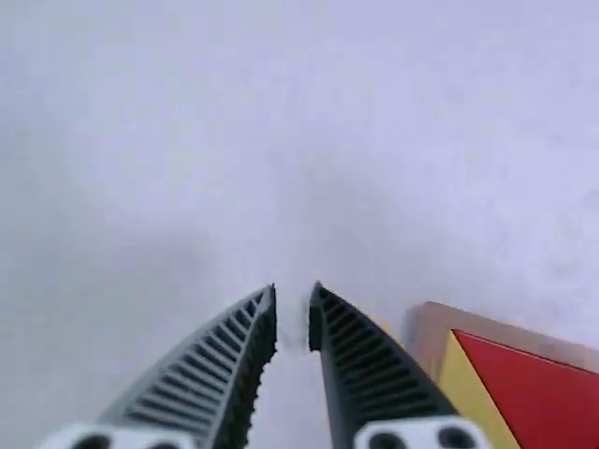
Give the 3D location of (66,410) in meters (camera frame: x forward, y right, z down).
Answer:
(0.169, -0.093, 0.074)

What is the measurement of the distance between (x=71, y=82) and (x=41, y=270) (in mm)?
94

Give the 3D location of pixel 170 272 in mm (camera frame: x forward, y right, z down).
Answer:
(187, -57, 21)

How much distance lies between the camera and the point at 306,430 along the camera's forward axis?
0.569ft

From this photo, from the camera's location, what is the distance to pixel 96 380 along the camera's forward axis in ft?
0.567

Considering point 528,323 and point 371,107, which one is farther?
point 371,107

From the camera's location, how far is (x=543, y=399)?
0.575ft

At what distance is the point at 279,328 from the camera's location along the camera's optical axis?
0.184 metres

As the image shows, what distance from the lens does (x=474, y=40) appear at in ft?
0.777

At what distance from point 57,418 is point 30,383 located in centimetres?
1.8

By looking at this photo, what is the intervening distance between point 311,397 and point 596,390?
121 mm

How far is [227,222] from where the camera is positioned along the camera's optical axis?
0.196 meters

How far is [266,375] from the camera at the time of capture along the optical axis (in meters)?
0.178

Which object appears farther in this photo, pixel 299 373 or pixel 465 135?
pixel 465 135

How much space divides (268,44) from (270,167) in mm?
71

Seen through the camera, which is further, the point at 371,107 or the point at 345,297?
the point at 371,107

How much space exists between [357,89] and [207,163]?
8.8 cm

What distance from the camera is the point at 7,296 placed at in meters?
0.179

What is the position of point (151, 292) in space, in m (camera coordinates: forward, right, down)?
(0.184, -0.065, 0.029)

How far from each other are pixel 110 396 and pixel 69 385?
0.017 m

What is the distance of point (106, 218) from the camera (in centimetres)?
19.2
